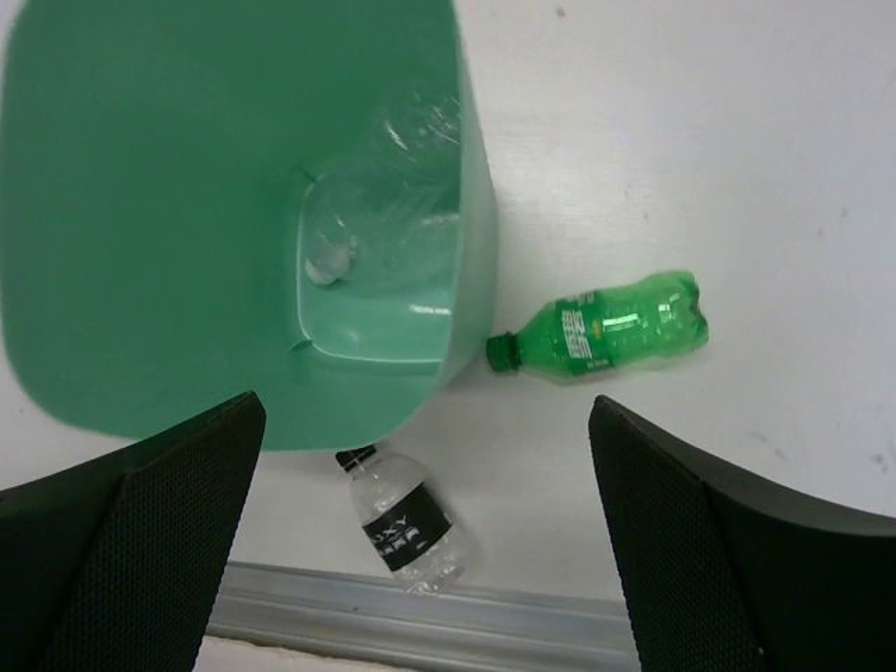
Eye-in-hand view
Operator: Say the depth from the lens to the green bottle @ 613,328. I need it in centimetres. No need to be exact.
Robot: About 38 cm.
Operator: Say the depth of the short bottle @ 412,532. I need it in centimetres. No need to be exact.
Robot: About 42 cm.
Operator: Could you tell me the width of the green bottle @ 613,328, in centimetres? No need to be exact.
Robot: roughly 6 cm
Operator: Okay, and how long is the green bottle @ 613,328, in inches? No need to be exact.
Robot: I'd say 6 in.
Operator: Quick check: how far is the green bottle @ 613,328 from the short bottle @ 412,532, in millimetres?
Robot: It comes to 214 mm.
